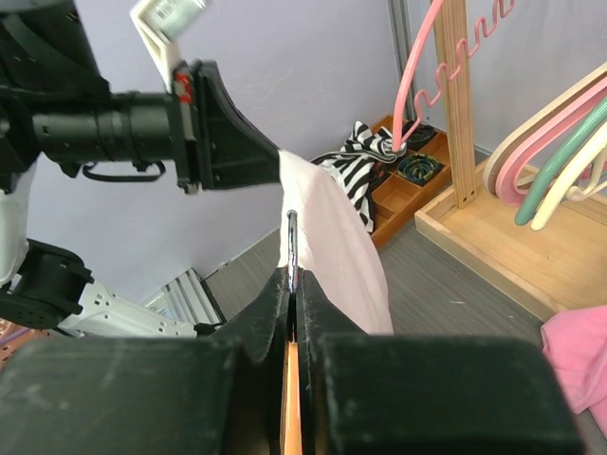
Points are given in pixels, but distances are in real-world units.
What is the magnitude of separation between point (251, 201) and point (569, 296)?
0.672 m

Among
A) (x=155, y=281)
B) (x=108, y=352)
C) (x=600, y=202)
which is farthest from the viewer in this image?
(x=155, y=281)

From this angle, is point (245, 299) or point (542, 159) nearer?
point (542, 159)

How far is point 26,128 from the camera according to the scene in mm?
279

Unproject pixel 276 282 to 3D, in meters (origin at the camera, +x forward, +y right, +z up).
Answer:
(0.124, -0.007, -0.017)

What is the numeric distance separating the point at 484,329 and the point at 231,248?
59.7 centimetres

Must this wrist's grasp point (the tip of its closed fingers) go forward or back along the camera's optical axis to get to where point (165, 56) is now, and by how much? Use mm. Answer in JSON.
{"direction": "forward", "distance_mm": 107}

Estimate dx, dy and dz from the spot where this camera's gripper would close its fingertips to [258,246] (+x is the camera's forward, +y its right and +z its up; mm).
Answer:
(772, -96, -20)

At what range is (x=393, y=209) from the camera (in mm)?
808

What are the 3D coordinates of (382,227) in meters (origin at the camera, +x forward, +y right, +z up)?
(0.770, 0.174, 0.008)

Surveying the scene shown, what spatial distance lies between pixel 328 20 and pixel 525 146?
0.639 m

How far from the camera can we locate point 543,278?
2.081 feet

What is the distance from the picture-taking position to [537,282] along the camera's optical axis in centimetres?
63.4

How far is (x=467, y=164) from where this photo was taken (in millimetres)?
706

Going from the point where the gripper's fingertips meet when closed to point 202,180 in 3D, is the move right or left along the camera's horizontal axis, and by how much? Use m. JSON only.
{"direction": "left", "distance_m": 0.079}

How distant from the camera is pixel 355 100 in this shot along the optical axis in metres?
0.929

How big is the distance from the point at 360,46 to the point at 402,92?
531 millimetres

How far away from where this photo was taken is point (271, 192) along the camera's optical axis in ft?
3.107

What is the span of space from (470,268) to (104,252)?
0.751m

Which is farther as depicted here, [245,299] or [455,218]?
[245,299]

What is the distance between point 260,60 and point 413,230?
47.5cm

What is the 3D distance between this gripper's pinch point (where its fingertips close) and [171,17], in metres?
0.207

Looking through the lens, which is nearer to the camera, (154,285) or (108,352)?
(108,352)

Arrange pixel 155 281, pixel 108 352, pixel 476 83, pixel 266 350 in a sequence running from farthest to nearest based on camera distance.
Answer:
pixel 155 281 → pixel 476 83 → pixel 266 350 → pixel 108 352

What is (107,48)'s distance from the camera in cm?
60.7

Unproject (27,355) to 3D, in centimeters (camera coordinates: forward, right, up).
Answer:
(3.4, -2.5, -1.1)

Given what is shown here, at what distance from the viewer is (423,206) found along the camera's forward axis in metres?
0.824
